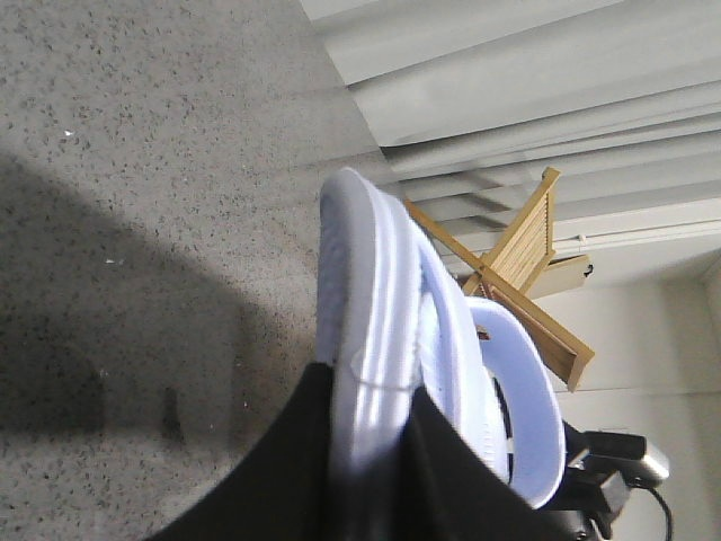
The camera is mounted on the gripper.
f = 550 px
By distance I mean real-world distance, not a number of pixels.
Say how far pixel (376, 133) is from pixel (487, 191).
0.345 metres
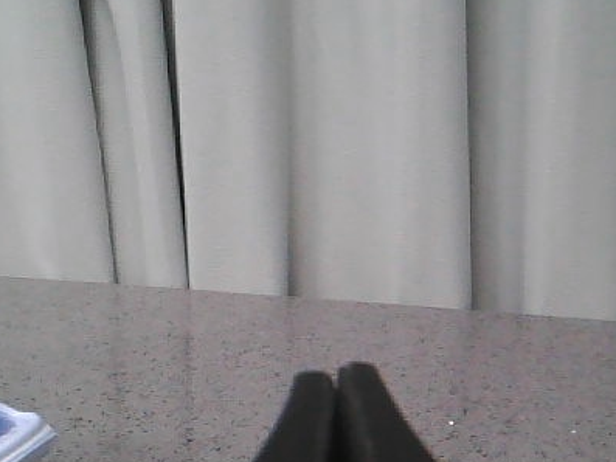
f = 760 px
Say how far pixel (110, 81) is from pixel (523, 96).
0.374 metres
